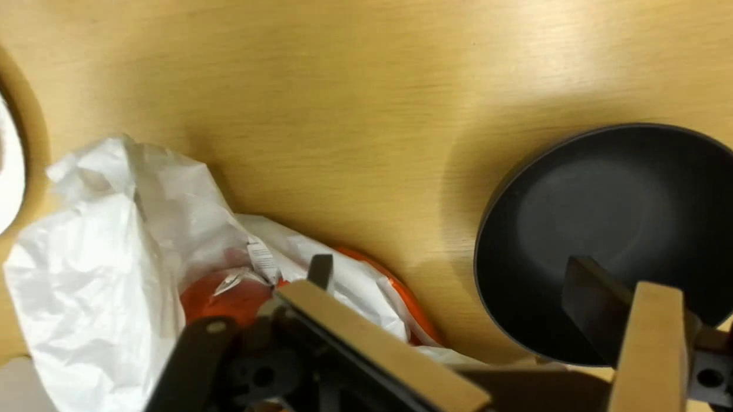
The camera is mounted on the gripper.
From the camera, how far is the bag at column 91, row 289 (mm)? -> 263 mm
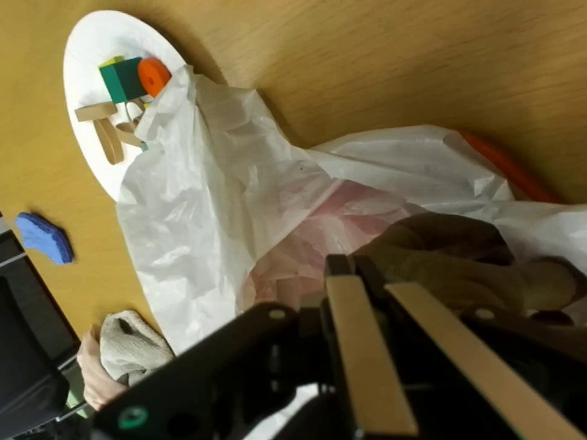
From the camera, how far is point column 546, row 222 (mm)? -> 232 mm
